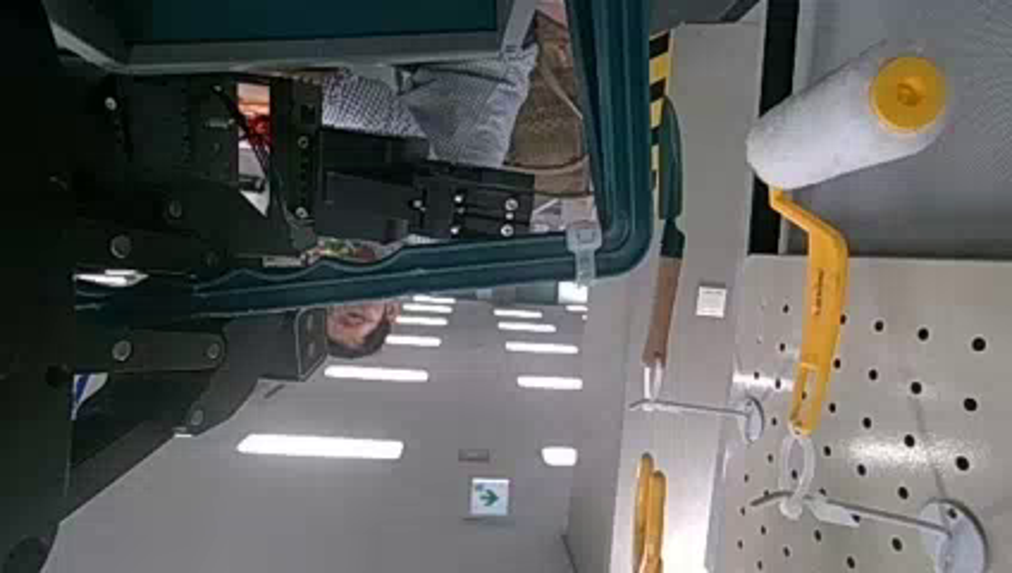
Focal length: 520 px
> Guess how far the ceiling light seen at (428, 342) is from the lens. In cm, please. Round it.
405
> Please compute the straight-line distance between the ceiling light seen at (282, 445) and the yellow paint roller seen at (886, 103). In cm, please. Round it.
360
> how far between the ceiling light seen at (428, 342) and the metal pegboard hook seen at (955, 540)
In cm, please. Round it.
391
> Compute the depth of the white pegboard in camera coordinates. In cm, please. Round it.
27
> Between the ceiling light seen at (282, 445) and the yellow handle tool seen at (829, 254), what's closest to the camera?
yellow handle tool
